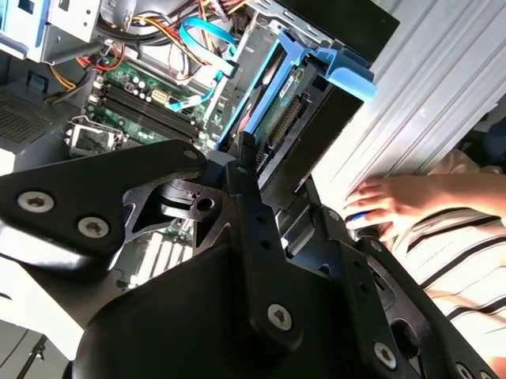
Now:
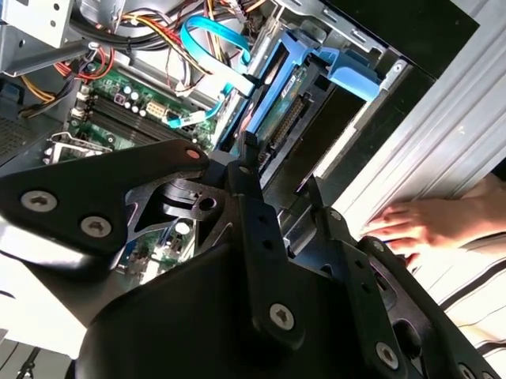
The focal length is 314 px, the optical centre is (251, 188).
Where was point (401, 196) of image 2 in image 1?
[374, 172]
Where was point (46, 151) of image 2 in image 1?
[67, 132]
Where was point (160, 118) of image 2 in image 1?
[163, 103]
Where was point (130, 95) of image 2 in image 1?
[138, 84]
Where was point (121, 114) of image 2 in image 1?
[130, 100]
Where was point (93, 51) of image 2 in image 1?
[108, 47]
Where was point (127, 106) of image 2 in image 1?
[136, 93]
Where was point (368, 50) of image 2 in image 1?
[320, 42]
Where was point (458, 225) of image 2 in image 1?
[423, 196]
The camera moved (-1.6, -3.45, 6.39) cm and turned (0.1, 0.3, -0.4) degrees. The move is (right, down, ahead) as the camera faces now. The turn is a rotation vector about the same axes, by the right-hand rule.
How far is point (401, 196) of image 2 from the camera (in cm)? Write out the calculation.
Same point in image 1: (374, 172)
Lens distortion: small
With the camera's turn undone = (374, 172) rotated by (-0.1, -0.3, 0.4) degrees = (372, 173)
Shift in x = 372 - 401 = -29 px
Pixels from centre = 372 - 251 = 121 px
Depth = (focal length * move right - pixels from centre * move ahead) / shift = (314 * (-1.6) - 121 * 6.39) / (-29) = (-502.4 - 773.19) / (-29) = -1275.59 / (-29) = 44.0 cm
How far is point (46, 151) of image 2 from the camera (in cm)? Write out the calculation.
Same point in image 1: (67, 132)
Lens distortion: small
With the camera's turn undone = (67, 132) rotated by (-0.1, -0.3, 0.4) degrees = (65, 131)
Shift in y = 131 - 151 = -20 px
Pixels from centre = 131 - 188 = -57 px
Depth = (focal length * move down - pixels from centre * move ahead) / shift = (314 * (-3.45) - (-57) * 6.39) / (-20) = (-1083.3 - (-364.23)) / (-20) = -719.07 / (-20) = 36.0 cm
